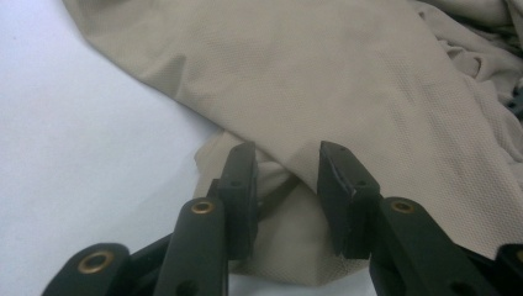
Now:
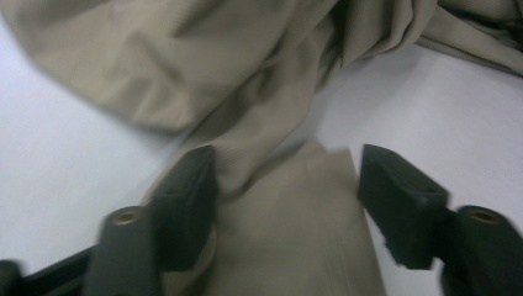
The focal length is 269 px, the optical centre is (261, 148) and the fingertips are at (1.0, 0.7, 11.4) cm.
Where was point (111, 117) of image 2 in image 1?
[153, 91]
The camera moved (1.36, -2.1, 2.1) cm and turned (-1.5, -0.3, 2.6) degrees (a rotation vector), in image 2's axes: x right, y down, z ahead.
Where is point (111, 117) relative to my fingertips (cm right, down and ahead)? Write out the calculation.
Same point in image 1: (153, 91)
Lens distortion: small
With the camera's turn undone = (153, 91) rotated by (1.5, 0.3, -2.6) degrees = (151, 89)
Parallax in x = 151 − 111 = 40 px
Pixels from centre = 151 − 261 = -110 px
Depth = (focal length × move right − pixels from centre × move ahead) / parallax = (269 × 1.36 − (-110) × 2.1) / 40 = (365.84 − (-231)) / 40 = 596.84 / 40 = 14.9 cm
Right of the camera = (x − centre x) × depth / focal length = (111 − 261) × 14.9 / 269 = -8.3 cm
Down from the camera = (y − centre y) × depth / focal length = (117 − 148) × 14.9 / 269 = -1.7 cm
From the fingertips = (right, down, depth) − fingertips = (-8.3, -1.7, 14.9) − (1.0, 0.7, 11.4) = (-9.3, -2.4, 3.5) cm
Between the fingers? no
